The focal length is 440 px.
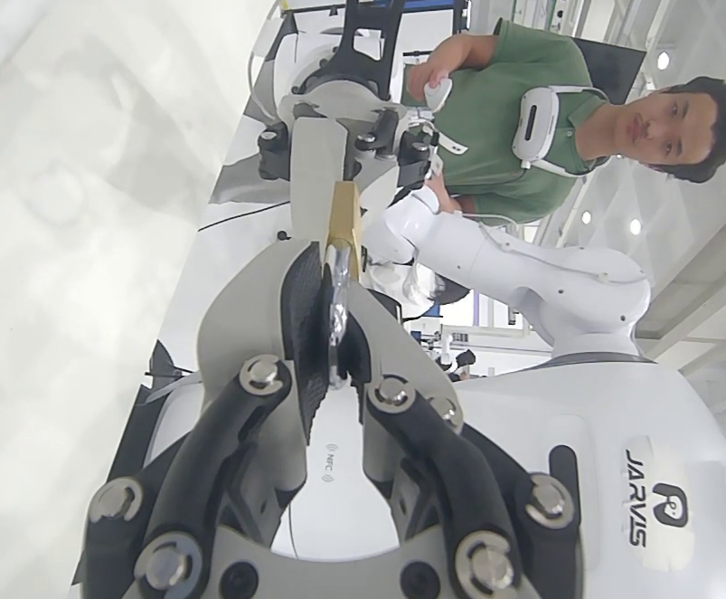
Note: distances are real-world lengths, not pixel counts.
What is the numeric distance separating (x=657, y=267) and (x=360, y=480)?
5.161 meters

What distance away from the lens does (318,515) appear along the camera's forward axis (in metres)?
0.455

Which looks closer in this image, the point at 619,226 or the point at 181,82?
the point at 181,82

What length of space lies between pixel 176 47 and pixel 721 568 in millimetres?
728

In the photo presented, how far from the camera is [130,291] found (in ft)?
1.442

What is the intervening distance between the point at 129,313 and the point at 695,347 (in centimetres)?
534.6

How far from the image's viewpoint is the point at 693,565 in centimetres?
34.5

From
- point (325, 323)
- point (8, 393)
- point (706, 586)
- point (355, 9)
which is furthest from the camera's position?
point (706, 586)

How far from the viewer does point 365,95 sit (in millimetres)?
235

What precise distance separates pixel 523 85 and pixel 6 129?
1045mm

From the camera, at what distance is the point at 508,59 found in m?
1.033

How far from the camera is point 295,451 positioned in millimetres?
90

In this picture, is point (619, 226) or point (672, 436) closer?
point (672, 436)

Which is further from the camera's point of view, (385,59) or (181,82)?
(181,82)

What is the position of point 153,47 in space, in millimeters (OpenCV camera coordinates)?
(-226, -273, 428)

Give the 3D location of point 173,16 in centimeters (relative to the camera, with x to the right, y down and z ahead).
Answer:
(-21.8, -32.6, 45.6)

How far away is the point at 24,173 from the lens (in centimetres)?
29.9

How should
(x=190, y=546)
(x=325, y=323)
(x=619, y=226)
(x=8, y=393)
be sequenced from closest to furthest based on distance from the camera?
1. (x=190, y=546)
2. (x=325, y=323)
3. (x=8, y=393)
4. (x=619, y=226)

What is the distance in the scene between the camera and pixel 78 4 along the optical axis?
1.064 feet

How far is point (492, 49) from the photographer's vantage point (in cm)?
102.9

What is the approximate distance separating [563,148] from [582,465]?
0.879 m

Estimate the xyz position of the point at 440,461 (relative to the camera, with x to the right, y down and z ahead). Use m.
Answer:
(0.013, 0.027, 0.076)

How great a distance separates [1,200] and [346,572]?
359 millimetres
